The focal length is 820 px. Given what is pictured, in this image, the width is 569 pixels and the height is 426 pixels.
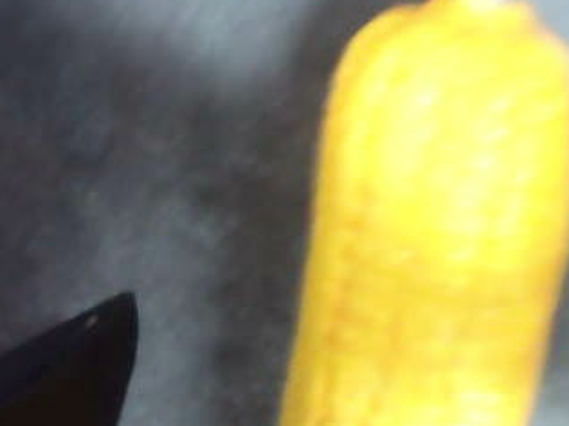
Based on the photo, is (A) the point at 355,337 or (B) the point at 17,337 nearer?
(A) the point at 355,337

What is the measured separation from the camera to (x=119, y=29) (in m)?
0.157

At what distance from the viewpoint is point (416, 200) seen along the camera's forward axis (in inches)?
4.46

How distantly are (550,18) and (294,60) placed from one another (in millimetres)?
50

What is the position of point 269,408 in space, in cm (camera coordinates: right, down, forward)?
(-0.3, 3.7, 16.1)

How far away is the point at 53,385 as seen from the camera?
98 millimetres

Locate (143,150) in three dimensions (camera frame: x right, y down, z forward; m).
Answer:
(-0.026, -0.012, 0.159)

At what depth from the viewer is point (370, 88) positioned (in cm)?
11.8

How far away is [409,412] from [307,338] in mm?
19

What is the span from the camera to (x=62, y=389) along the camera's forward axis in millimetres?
100

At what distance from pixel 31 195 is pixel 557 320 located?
0.335ft

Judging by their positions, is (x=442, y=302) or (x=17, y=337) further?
(x=17, y=337)

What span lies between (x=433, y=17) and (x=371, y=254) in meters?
0.038

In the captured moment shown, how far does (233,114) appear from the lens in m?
0.157

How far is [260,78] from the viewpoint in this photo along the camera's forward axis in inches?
6.12

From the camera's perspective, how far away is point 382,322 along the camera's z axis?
0.384 ft

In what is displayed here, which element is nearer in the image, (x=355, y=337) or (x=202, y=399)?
(x=355, y=337)

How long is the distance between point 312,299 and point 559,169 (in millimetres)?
42

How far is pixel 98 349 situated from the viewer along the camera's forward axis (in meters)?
0.109

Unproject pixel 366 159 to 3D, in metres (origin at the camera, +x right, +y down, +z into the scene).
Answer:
(0.012, -0.008, 0.116)
